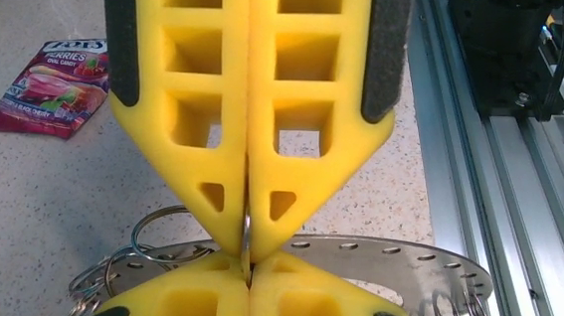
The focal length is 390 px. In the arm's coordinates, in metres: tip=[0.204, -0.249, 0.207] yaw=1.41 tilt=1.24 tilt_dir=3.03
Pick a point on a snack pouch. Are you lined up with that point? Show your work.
Snack pouch: at (61, 87)
Where the gripper would land, going straight down: (250, 269)
Offset right in the image ~ -0.242 m
Offset up in the image ~ 0.292 m
Image right, in the arm's axes = (cos(yaw), sin(yaw)) = (cos(1.41), sin(1.41)) = (0.160, 0.987)
Image up, in the arm's axes = (-sin(yaw), cos(yaw)) = (-0.987, 0.160)
Move = offset right * image right + offset up * image up = -0.242 * (0.160, 0.987) + 0.292 * (-0.987, 0.160) = (-0.327, -0.192) m
Goal = tip + move = (0.204, -0.249) + (-0.327, -0.192) = (-0.123, -0.441) m
Length of the move = sqrt((-0.327)**2 + (-0.192)**2) = 0.379 m
Lined up (within 0.02 m)? 0.379 >= 0.02, so no
